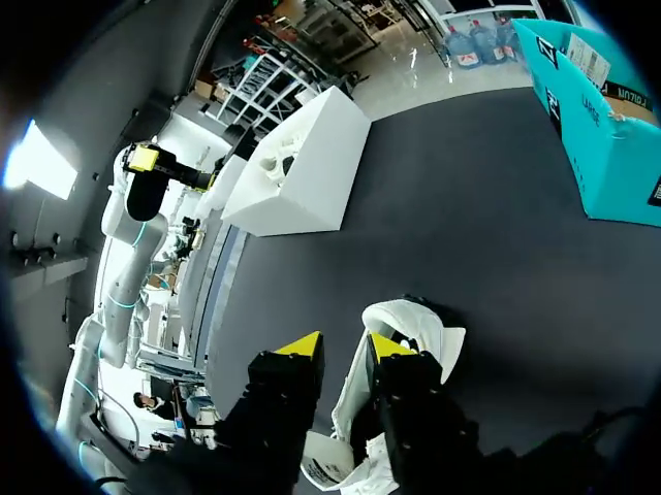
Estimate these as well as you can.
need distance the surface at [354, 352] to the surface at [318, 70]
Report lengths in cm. 341.4
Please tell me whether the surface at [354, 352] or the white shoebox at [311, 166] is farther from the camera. white shoebox at [311, 166]
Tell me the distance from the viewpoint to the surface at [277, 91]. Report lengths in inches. 120.2
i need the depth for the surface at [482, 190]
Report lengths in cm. 24.5
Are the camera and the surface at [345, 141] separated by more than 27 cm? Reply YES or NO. YES
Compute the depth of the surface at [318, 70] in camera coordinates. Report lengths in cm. 225.7
